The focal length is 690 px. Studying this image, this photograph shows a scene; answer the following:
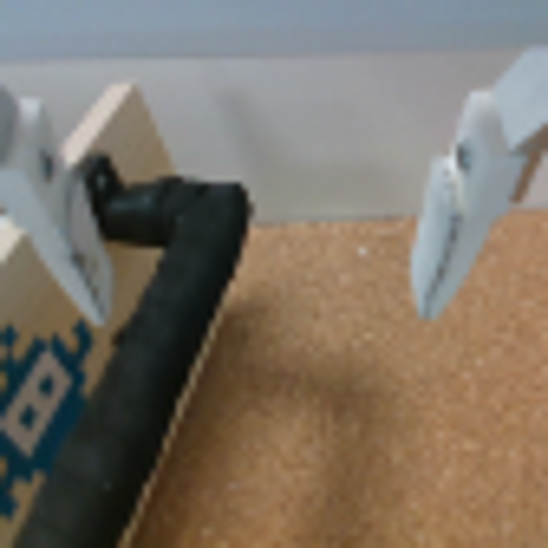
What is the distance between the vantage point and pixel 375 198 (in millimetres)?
513

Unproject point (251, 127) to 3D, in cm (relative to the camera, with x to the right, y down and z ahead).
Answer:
(-2.1, -10.7, 49.5)

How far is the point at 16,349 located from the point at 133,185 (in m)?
0.095

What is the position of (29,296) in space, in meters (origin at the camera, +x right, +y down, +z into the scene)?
(-0.107, 0.009, 0.292)

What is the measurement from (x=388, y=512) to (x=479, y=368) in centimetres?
10.1

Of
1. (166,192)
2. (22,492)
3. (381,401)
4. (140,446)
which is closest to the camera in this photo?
(140,446)

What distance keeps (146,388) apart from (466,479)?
194mm

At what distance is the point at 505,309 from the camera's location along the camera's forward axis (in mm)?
424

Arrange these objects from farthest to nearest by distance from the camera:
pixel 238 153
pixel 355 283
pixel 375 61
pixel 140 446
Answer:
pixel 238 153, pixel 355 283, pixel 375 61, pixel 140 446

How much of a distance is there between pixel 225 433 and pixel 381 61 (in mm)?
251

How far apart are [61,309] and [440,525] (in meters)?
0.208

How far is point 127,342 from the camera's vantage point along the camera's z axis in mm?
250

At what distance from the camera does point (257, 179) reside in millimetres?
528

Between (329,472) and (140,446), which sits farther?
(329,472)

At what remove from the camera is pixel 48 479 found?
0.216 metres

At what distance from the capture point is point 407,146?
1.565 feet

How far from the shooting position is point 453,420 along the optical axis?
378 millimetres

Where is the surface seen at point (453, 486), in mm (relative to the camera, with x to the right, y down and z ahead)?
(88, 108, 351)

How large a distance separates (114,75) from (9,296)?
0.260 metres

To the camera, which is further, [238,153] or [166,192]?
[238,153]

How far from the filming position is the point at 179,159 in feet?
1.750

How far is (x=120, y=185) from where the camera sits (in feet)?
1.109

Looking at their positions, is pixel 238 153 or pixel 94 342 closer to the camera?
pixel 94 342
